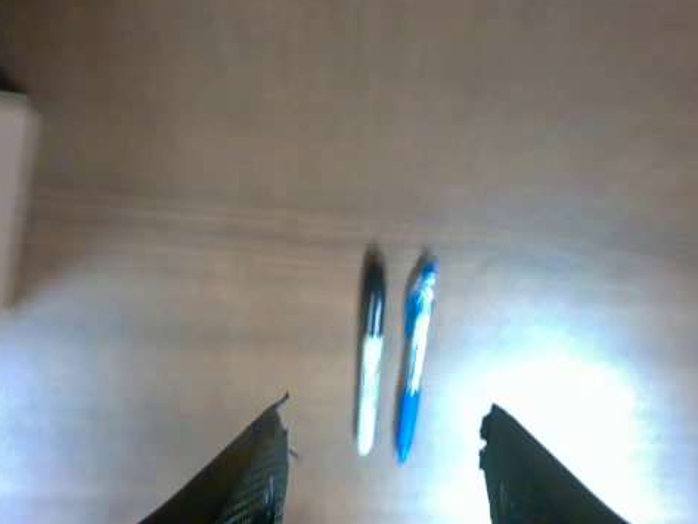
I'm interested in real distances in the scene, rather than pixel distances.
What distance is there between point x=98, y=323 and point x=287, y=191? A rough figure will do.
Answer:
15 centimetres
Distance, point x=608, y=108 to point x=331, y=502? A rough figure will do.
Answer:
32 centimetres
In terms of distance to the camera, which is greater: point x=287, y=191 or point x=331, y=502?
Answer:
point x=331, y=502
Between point x=688, y=140 and point x=328, y=470, which is nearer the lens?
Answer:
point x=688, y=140
Checking: how far is point x=608, y=108 from my camera right now? A rough figure will do.
Answer:
27 centimetres
Which of these is closer to the viewer: point x=98, y=323 or point x=521, y=52?
Answer:
point x=521, y=52
